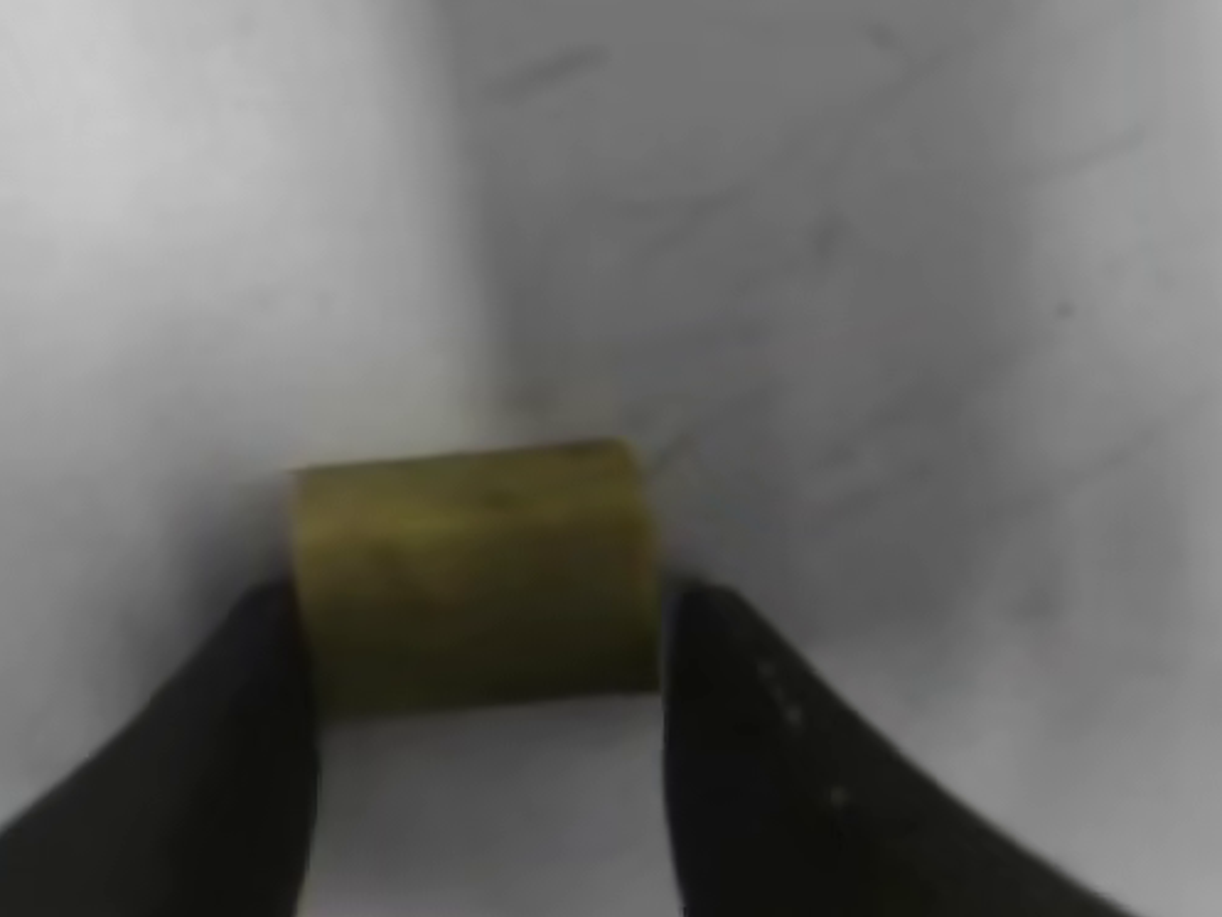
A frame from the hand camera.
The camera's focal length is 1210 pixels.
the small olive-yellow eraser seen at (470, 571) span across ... 2.3 cm
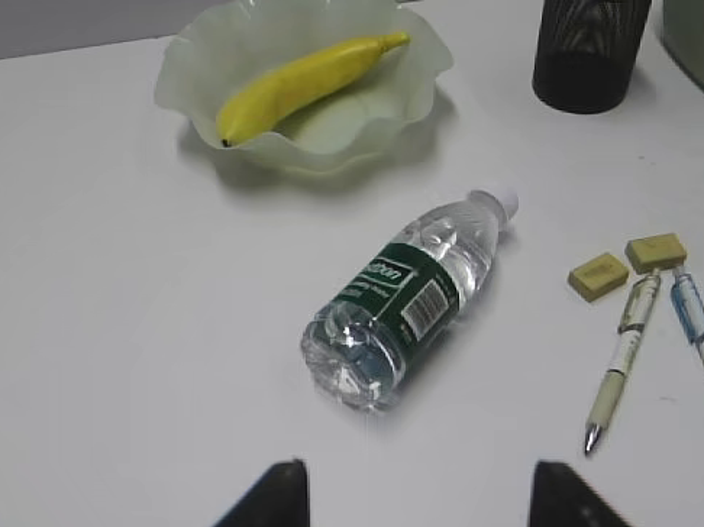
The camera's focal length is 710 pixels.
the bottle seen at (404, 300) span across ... 6.1 cm
